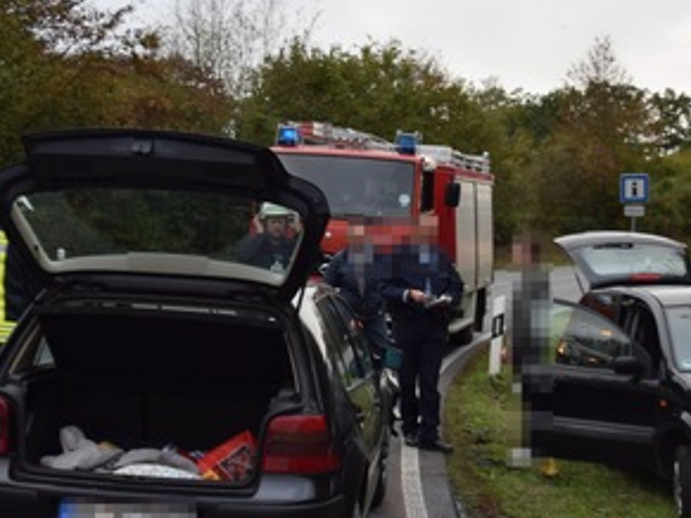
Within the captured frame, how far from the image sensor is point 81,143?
5096 mm

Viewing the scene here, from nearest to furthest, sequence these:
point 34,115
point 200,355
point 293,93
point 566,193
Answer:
point 200,355, point 34,115, point 293,93, point 566,193

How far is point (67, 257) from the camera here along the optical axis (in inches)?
219

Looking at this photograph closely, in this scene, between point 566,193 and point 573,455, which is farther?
point 566,193

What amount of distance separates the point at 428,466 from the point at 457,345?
969 cm

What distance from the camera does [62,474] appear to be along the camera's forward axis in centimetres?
518

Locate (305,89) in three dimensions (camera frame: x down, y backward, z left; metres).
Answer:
(-5.63, -40.83, 1.32)

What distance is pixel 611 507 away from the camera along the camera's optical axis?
27.1 ft

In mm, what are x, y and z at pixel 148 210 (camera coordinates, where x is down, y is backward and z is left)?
(-216, -5455, 857)

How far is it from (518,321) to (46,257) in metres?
5.15

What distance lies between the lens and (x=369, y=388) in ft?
22.5

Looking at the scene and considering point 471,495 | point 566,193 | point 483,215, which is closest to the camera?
point 471,495

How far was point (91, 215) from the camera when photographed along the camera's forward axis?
17.8 feet

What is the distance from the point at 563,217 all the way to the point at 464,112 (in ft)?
19.8

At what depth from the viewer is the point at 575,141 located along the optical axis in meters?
52.9

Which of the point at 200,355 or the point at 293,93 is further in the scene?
the point at 293,93

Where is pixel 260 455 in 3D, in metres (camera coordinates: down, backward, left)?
(0.80, -5.17, 0.35)

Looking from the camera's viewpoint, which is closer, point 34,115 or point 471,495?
point 471,495

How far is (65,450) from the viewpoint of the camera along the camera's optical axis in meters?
5.85

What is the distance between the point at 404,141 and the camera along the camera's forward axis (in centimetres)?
1548

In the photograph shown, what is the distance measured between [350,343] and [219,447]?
1.28 meters

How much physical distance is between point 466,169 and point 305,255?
519 inches

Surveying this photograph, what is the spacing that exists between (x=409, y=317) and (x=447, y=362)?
24.2 feet
